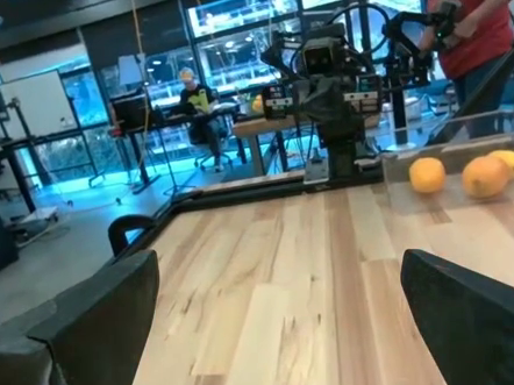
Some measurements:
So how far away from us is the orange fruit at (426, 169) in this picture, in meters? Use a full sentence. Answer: The orange fruit at (426, 169) has a depth from the camera of 0.549 m.
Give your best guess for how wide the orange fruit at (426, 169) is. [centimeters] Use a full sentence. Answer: Edge to edge, the orange fruit at (426, 169) spans 4.9 cm.
